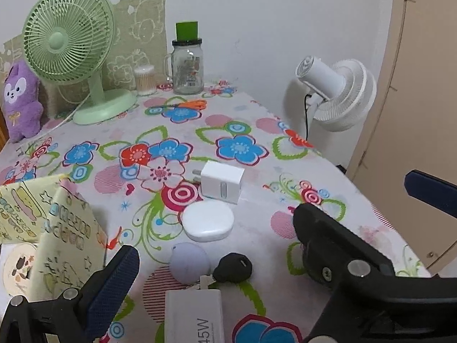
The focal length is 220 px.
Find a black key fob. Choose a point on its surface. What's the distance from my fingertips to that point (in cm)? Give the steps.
Where the fingertips would meet: pixel (226, 242), depth ≈ 13.1 cm
Black key fob: pixel (236, 268), depth ≈ 19.7 cm
Ahead = object depth - fingertip depth = 19.7 - 13.1 = 6.6 cm
Right of the fingertips ≈ 0.9 cm
Down from the fingertips ≈ 4.3 cm
Straight-line distance = √(ahead² + right² + down²) = √(6.6² + 0.9² + 4.3²) = 7.9 cm
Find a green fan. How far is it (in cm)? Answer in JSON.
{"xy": [70, 37], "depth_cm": 25.1}
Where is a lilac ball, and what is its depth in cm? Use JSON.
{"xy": [187, 263], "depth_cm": 19.4}
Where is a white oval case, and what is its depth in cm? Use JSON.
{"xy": [209, 221], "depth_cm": 22.1}
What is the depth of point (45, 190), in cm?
14.8
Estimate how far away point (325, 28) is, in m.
0.637
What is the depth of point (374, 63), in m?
0.826
